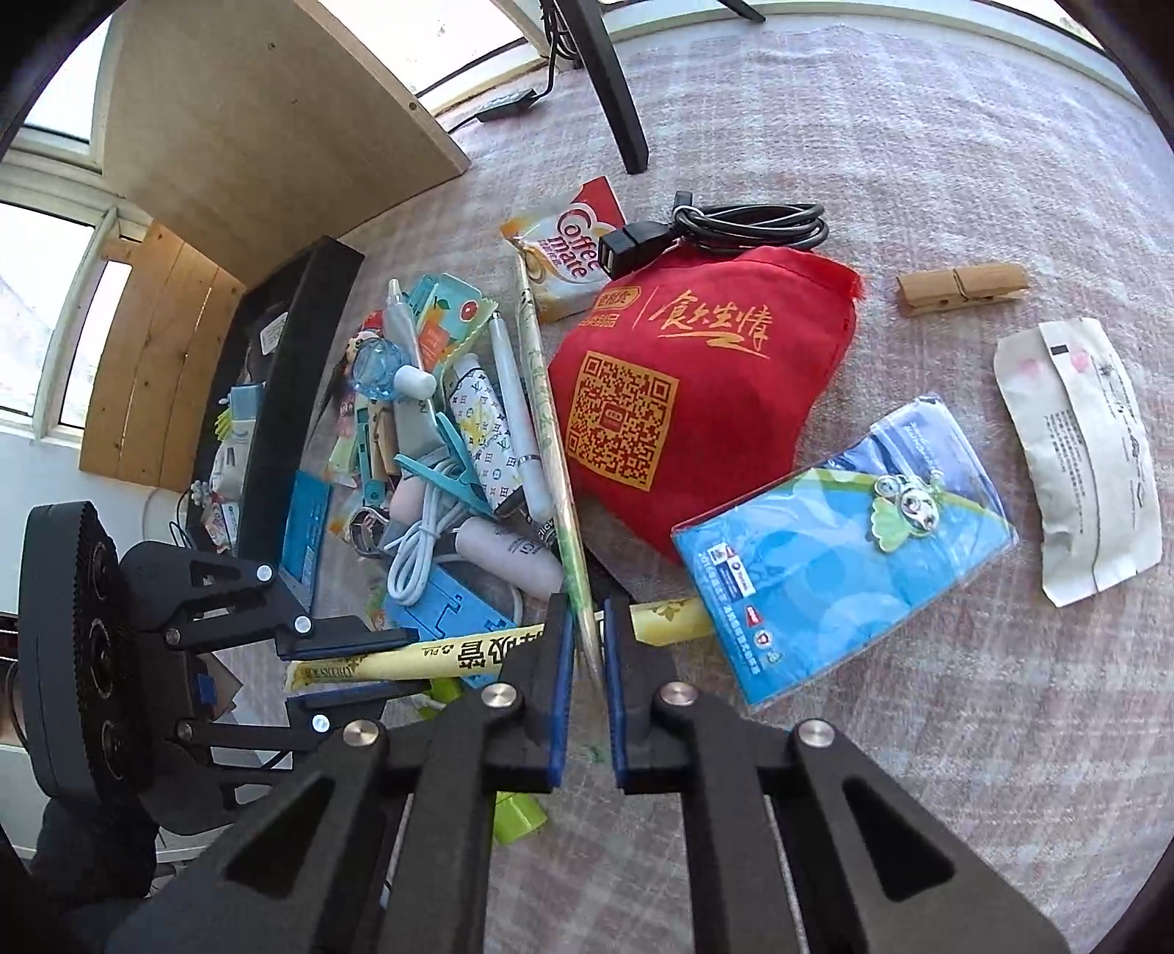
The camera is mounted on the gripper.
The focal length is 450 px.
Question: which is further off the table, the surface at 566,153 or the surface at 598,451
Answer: The surface at 598,451.

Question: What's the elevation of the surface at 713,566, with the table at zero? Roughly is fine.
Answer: 33 mm.

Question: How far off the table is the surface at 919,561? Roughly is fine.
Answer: 15 mm.

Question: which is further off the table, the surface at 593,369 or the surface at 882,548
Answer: The surface at 593,369.

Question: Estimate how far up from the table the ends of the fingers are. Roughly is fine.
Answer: 45 mm.

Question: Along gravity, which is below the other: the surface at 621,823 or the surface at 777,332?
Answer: The surface at 621,823.

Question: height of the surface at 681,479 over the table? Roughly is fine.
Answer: 33 mm.

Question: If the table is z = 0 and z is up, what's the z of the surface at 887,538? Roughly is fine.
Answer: 17 mm.

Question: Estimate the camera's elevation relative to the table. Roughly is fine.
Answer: 162 mm.

